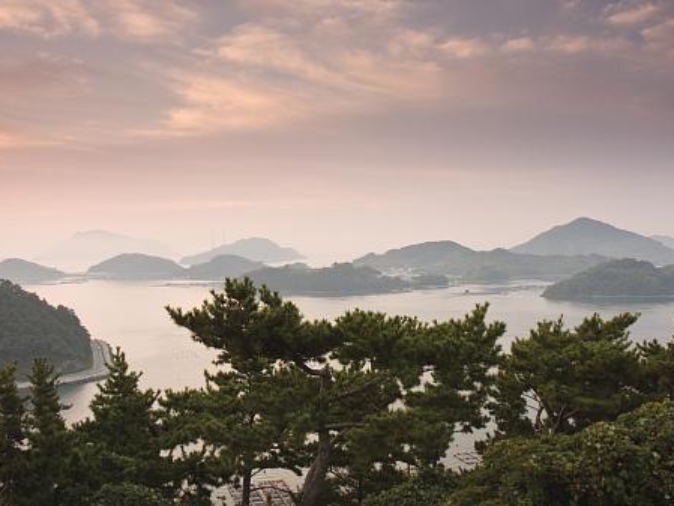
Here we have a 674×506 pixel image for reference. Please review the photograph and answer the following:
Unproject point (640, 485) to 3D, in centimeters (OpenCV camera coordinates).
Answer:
(384, 295, 719)

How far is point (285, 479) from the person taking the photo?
28046 millimetres

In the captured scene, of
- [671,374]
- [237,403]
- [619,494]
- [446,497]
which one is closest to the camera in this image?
[619,494]

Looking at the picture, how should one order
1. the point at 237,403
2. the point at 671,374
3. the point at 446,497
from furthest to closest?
1. the point at 237,403
2. the point at 671,374
3. the point at 446,497

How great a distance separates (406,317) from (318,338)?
1.76 metres

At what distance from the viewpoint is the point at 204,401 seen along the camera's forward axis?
44.9ft

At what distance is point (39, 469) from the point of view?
43.1 feet

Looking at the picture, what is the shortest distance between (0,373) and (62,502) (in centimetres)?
437

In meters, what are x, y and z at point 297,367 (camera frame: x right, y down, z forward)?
(-0.75, 2.19, 10.88)

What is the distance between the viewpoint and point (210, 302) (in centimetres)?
994

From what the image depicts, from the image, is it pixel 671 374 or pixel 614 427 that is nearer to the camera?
pixel 614 427

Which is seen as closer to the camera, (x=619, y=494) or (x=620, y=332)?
(x=619, y=494)

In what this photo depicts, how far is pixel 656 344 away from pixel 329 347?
8877mm

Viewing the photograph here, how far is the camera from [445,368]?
36.0ft

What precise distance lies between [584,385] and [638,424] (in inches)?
180

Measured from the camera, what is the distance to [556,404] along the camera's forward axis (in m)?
12.6

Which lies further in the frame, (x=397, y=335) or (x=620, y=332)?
(x=620, y=332)

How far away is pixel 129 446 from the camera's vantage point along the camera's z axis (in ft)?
45.7

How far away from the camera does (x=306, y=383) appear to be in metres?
10.6

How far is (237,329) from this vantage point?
32.8 feet

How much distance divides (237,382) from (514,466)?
689 cm

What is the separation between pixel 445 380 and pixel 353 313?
3942 millimetres

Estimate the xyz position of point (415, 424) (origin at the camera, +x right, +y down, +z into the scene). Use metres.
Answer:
(1.51, 3.33, 11.01)
